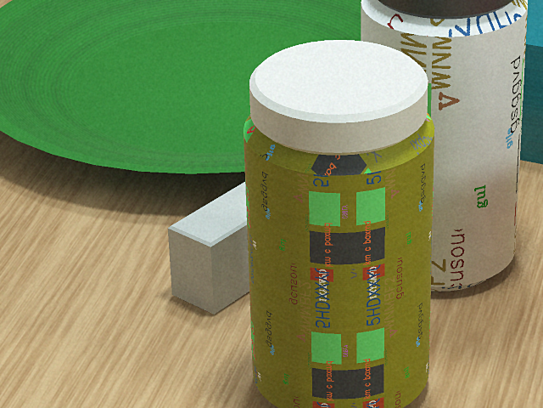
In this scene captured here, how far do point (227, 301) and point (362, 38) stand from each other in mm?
117

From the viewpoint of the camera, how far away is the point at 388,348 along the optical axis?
0.622m

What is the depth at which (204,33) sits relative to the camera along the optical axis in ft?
3.023

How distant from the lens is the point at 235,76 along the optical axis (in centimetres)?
87.8

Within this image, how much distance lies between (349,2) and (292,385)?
342 mm

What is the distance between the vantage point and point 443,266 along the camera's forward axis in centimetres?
70.2

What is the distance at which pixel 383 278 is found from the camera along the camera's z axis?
60.6 centimetres

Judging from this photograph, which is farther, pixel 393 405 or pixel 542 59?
pixel 542 59

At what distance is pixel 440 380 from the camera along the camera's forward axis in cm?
66.4

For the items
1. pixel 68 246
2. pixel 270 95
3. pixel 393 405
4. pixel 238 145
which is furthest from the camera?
pixel 238 145

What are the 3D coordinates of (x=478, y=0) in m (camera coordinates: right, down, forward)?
(0.075, -0.074, 0.650)

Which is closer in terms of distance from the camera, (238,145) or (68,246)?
(68,246)

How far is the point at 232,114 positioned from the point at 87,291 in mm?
155

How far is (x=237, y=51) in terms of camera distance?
0.902 m

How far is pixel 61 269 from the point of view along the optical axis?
2.417 feet

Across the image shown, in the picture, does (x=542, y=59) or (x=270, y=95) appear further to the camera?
(x=542, y=59)

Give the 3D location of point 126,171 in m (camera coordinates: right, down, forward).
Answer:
(-0.065, -0.015, 0.807)

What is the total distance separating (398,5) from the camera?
2.153ft

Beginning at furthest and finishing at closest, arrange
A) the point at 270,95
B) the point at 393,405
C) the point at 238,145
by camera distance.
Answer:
the point at 238,145
the point at 393,405
the point at 270,95

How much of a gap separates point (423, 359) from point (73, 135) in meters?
0.243

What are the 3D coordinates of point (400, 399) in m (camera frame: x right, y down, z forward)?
(0.046, 0.069, 0.637)

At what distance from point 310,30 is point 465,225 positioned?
252mm

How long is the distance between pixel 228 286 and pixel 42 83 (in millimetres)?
208
